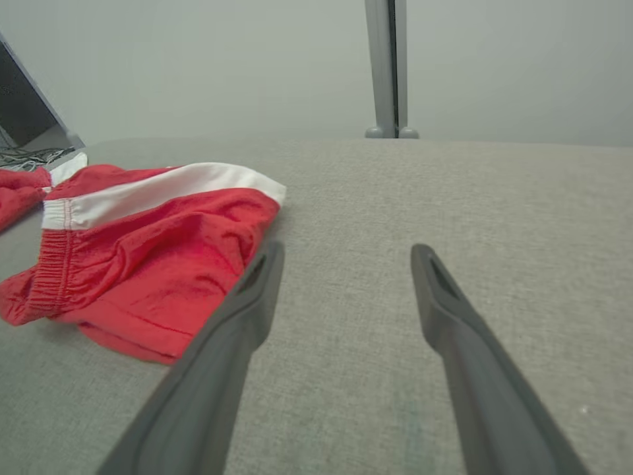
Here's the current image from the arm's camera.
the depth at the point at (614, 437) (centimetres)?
12.0 cm.
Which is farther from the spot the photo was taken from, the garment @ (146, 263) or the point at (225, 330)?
The garment @ (146, 263).
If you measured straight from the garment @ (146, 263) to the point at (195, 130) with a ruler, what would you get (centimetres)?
71.1 cm.
